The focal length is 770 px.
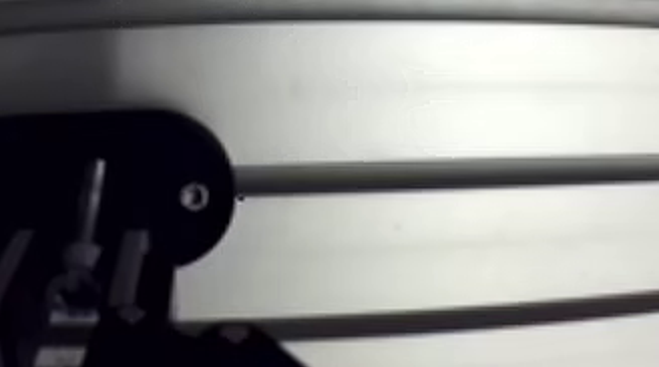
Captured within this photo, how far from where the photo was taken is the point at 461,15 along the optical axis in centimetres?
21.5

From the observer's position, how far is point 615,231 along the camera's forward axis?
24.2cm

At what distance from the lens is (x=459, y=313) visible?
0.251 meters

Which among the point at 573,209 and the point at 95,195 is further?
the point at 573,209

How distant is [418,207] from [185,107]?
7.5cm

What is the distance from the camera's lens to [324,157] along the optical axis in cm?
21.9

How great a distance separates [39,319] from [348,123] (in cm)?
10.2

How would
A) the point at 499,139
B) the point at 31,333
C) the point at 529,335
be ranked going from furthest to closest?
the point at 529,335
the point at 499,139
the point at 31,333

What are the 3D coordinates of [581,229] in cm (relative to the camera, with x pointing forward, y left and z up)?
(24.0, -8.2, -1.5)

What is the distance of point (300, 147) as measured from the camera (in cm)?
21.7

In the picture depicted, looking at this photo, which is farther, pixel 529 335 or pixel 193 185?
pixel 529 335

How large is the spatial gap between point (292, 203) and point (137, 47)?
6.3 centimetres

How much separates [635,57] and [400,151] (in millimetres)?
80

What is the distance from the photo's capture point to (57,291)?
0.538 ft

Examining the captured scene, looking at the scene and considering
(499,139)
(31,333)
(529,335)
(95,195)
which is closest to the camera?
(31,333)

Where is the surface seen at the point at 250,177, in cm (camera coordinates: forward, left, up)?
(22.3, 2.3, 0.2)

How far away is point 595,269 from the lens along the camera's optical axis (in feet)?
0.807

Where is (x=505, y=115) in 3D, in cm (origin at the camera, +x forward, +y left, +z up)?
(22.2, -5.2, 2.0)

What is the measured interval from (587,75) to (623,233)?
5.7cm

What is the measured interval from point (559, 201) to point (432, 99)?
0.055 metres

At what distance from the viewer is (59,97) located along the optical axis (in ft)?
0.664

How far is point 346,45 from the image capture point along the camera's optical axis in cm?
20.9

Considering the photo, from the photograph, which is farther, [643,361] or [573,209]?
[643,361]
